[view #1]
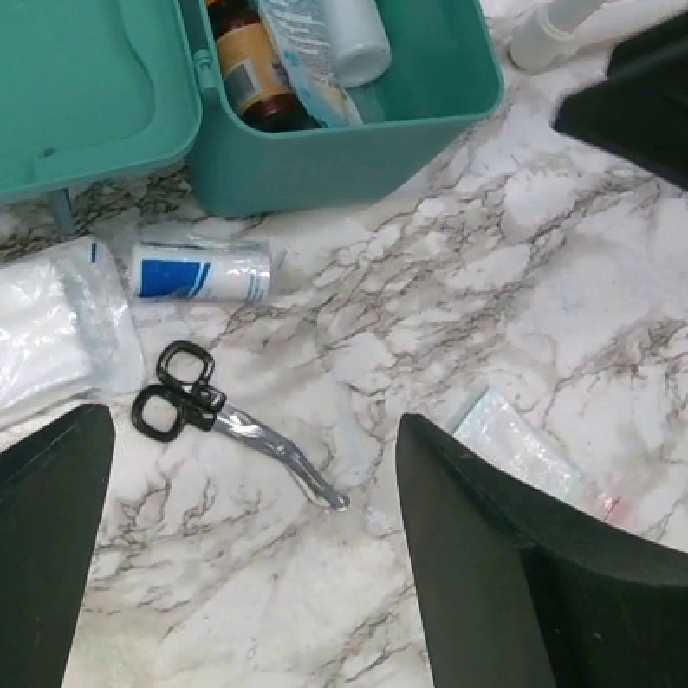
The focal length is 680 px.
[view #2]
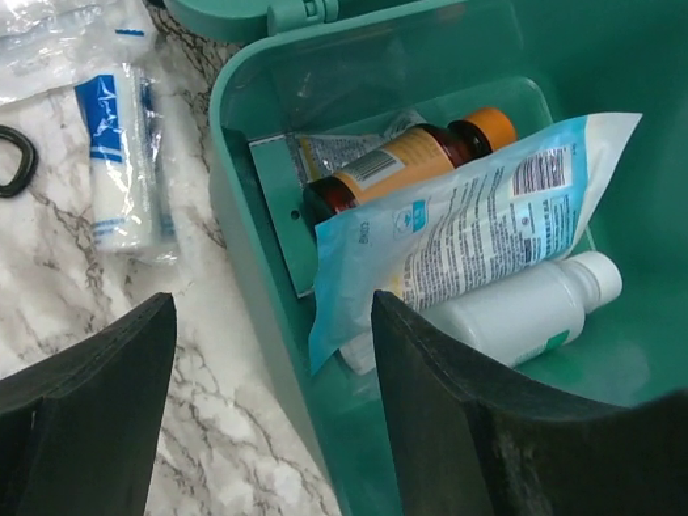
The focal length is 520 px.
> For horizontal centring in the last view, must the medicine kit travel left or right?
left
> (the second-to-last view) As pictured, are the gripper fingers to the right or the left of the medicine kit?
right
